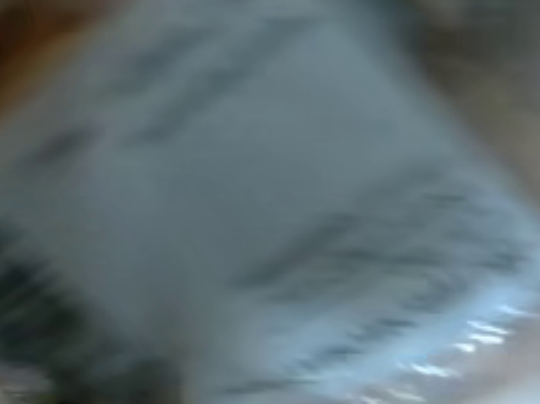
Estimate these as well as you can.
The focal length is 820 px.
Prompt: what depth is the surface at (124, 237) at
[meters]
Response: 0.084 m

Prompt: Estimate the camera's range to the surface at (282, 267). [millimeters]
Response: 93 mm

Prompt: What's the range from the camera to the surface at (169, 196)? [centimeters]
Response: 8.4 cm

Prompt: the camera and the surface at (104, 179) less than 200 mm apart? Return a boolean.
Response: true

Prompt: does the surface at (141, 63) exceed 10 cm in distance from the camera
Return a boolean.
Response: false

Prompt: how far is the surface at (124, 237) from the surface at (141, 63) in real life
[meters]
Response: 0.018 m

